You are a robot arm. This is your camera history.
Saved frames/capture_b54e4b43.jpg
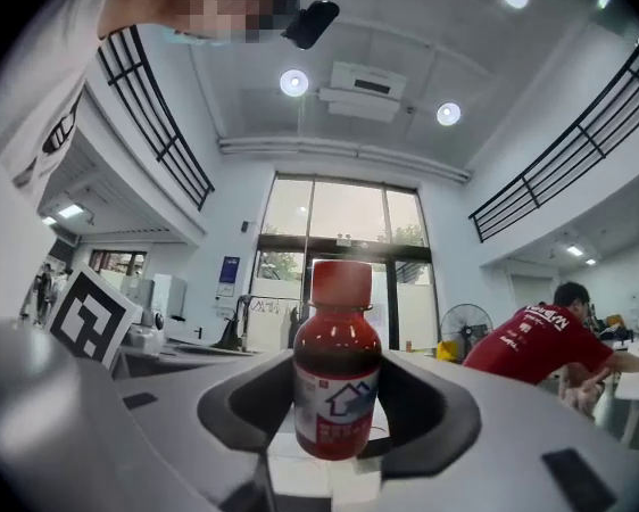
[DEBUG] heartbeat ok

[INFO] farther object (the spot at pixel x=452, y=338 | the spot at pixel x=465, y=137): The spot at pixel x=465, y=137.
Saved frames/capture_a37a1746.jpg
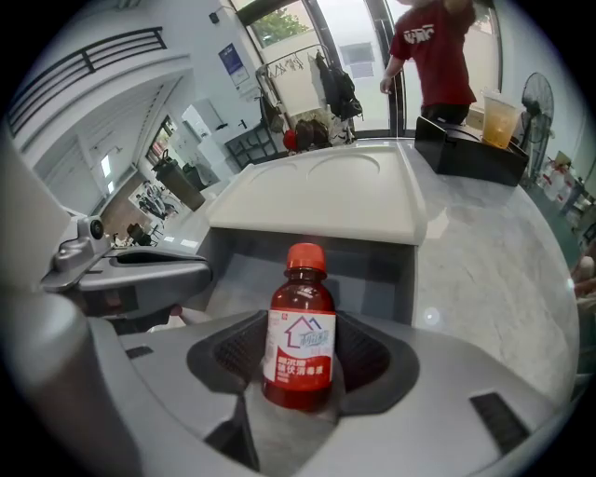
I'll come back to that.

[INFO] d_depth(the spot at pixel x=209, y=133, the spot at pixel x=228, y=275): 1.65 metres.
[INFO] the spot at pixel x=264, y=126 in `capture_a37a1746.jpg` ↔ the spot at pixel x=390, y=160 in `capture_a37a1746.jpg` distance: 2.47 metres.
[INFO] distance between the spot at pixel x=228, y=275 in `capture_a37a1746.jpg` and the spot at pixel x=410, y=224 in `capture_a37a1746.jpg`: 0.22 metres.
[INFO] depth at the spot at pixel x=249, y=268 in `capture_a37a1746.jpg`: 0.19 metres.
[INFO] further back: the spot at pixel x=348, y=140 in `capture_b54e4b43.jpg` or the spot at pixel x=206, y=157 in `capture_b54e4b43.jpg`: The spot at pixel x=348, y=140 in `capture_b54e4b43.jpg`.
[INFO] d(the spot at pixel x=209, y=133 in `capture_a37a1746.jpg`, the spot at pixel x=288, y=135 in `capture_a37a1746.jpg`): 1.43 metres.
